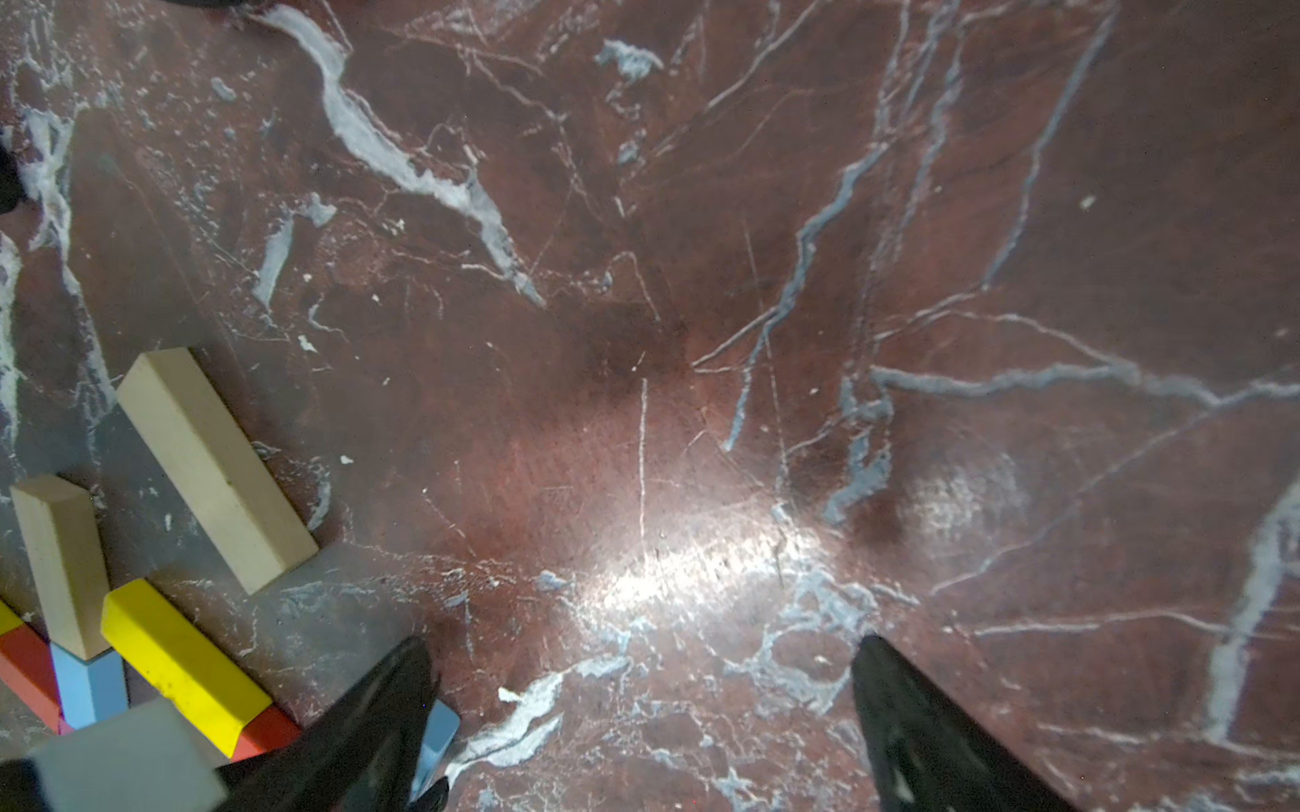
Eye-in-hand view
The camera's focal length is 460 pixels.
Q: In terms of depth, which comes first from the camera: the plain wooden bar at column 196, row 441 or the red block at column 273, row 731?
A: plain wooden bar
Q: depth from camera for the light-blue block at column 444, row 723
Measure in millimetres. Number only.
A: 183
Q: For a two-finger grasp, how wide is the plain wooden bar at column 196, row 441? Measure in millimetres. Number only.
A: 31
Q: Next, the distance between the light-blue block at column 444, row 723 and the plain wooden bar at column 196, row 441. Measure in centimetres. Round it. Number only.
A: 14
